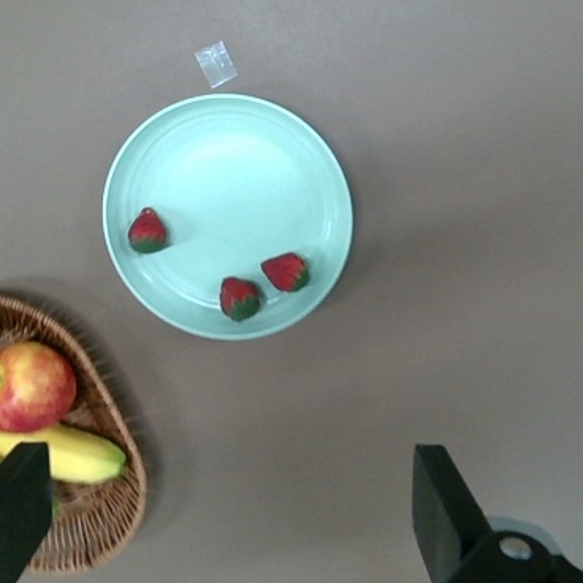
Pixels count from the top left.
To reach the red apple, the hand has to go left.
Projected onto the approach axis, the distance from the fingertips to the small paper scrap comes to 13.0 inches.
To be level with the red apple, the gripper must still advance 12.1 inches.
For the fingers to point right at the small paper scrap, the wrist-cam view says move up.
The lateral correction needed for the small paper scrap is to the left.
